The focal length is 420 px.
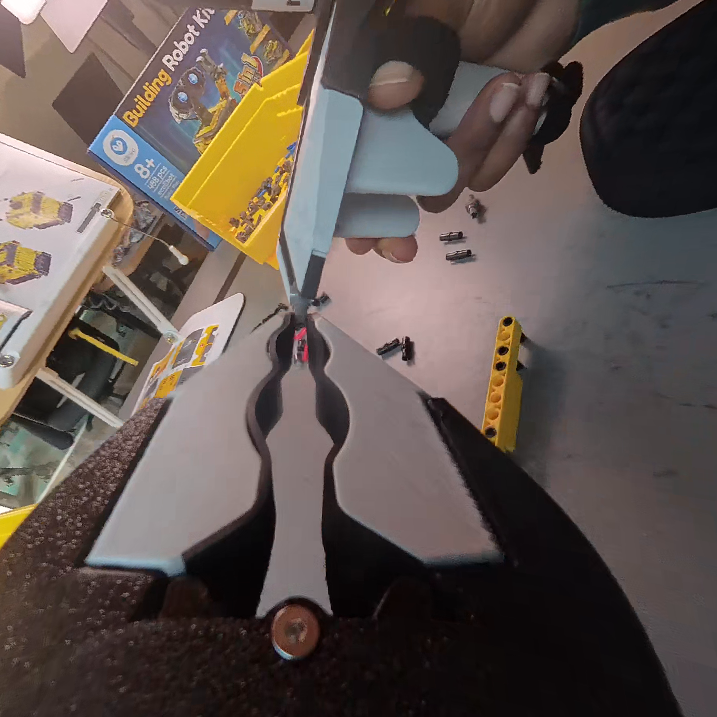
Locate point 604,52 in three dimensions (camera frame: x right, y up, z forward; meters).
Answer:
(0.154, 0.196, 0.296)

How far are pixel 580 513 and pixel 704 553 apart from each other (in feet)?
0.11

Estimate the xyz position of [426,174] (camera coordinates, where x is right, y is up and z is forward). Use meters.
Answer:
(0.023, 0.067, 0.159)

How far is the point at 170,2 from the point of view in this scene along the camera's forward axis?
0.18m

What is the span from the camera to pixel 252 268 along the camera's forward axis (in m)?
0.53

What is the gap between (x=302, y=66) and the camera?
1.568ft

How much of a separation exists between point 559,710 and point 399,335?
0.24 meters

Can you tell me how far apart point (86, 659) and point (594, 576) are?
0.227 ft

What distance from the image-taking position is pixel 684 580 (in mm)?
140

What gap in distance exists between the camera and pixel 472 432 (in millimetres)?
91

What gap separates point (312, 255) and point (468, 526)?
0.10 meters

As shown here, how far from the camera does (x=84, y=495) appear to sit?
2.68 inches

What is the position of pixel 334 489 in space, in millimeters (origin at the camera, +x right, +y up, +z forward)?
(-5, -23, 75)

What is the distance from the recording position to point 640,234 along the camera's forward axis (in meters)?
0.21

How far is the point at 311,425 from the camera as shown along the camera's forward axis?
291 mm

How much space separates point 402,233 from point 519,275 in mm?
85

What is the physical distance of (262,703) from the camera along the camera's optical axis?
0.147 ft
